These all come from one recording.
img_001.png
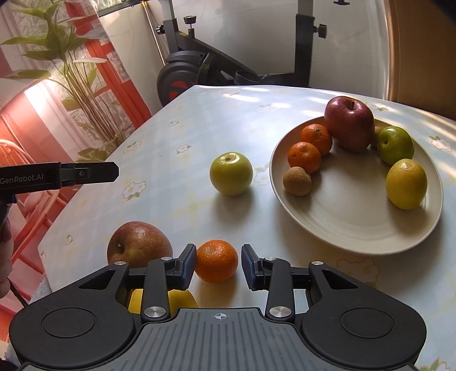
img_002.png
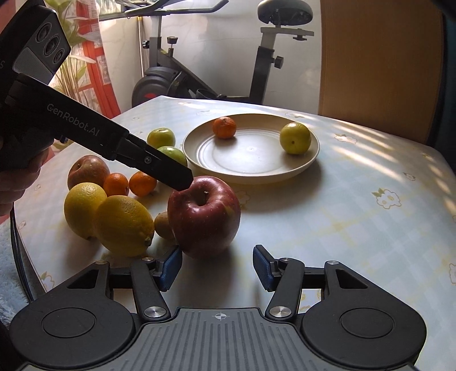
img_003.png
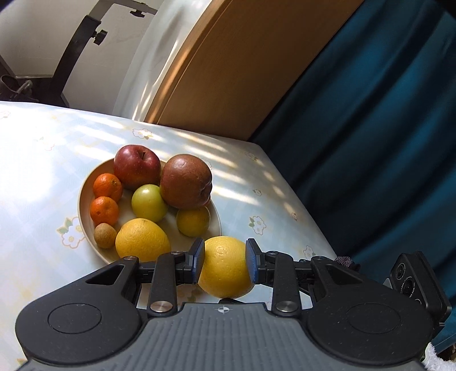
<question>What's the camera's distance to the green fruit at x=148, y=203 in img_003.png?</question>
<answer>0.239 metres.</answer>
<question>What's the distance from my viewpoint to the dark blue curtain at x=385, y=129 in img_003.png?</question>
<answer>0.441 metres.</answer>
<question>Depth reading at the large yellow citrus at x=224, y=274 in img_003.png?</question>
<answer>0.141 metres.</answer>
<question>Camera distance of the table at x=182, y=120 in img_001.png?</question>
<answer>0.419 metres.</answer>
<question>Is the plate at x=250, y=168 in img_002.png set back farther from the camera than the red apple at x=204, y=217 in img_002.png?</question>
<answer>Yes.</answer>
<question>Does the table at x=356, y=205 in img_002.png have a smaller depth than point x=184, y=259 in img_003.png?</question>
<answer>No.</answer>
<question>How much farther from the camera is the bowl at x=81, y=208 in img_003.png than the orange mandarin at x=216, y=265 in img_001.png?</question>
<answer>0.061 metres.</answer>
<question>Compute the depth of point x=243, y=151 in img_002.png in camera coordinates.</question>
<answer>0.310 metres.</answer>
